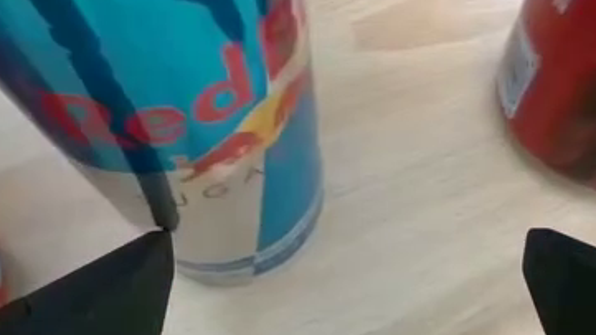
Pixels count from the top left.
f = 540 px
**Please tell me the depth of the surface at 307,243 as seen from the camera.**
6.0 inches from the camera.

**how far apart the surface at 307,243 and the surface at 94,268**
Approximately 2.9 inches.

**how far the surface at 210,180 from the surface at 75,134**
Just about 0.9 inches.

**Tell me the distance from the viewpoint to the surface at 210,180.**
I'd say 3.7 inches.

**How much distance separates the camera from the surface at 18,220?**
6.3 inches or so.

